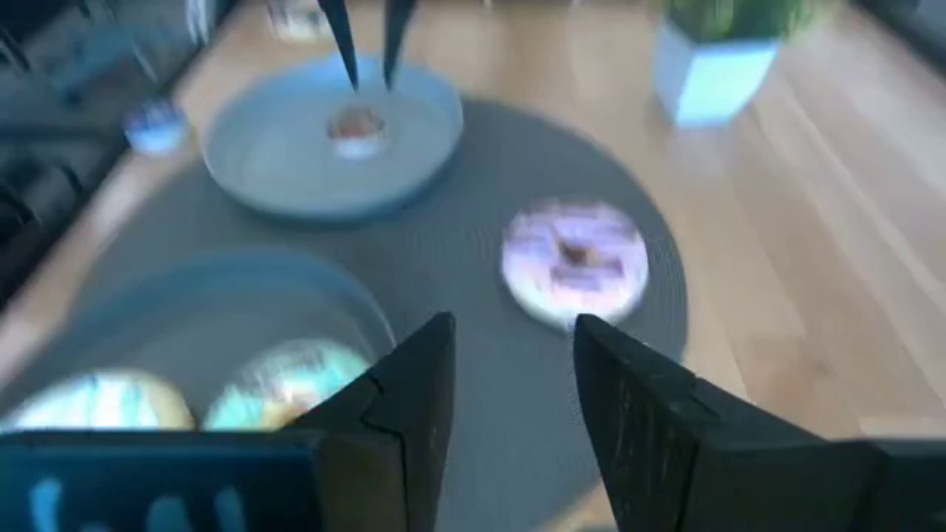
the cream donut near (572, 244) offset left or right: right by 0.045m
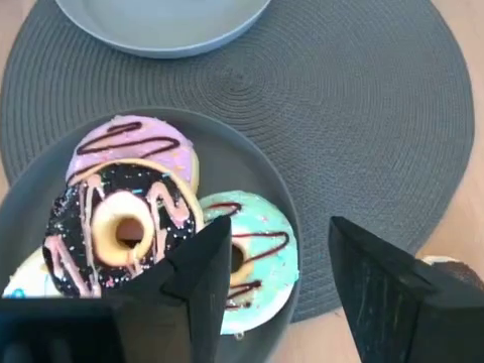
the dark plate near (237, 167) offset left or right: left by 0.022m
